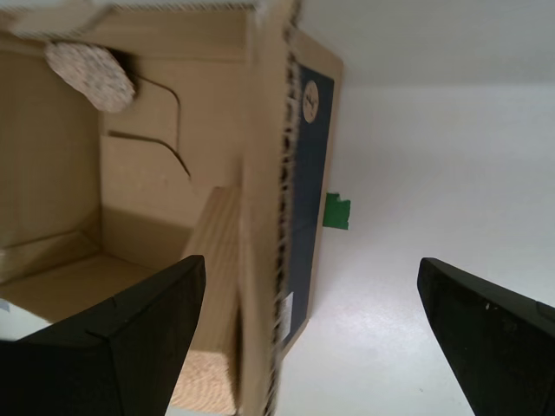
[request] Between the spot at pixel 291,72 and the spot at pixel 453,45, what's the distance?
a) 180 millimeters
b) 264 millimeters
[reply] a) 180 millimeters
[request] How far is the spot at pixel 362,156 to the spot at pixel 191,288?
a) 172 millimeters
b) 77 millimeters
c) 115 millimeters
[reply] a) 172 millimeters
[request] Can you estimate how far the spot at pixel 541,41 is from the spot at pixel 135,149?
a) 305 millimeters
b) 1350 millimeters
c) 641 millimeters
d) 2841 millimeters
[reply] a) 305 millimeters
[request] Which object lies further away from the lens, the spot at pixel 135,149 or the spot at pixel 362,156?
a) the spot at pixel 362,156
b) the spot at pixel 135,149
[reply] b) the spot at pixel 135,149
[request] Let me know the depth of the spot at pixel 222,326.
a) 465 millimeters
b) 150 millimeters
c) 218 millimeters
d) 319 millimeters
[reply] b) 150 millimeters
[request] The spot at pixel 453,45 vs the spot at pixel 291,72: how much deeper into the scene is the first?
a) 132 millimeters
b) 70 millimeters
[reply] a) 132 millimeters
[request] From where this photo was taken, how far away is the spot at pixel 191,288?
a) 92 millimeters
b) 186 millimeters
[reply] a) 92 millimeters
